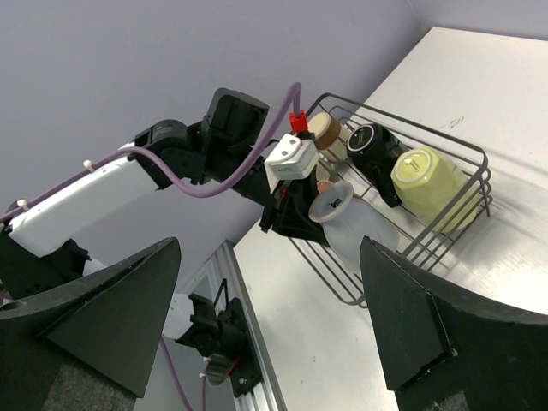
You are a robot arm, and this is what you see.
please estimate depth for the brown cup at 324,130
65 centimetres
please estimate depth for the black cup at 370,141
49 centimetres
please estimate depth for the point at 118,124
68 centimetres
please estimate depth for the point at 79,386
8 centimetres
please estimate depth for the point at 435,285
9 centimetres
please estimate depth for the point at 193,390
72 centimetres
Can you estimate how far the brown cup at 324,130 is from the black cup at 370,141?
17 centimetres
